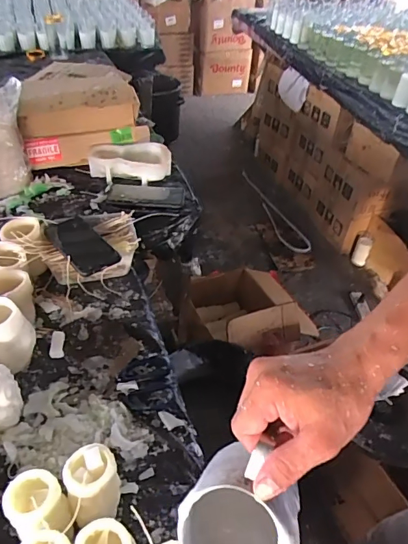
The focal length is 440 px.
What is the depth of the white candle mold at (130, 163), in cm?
98.7
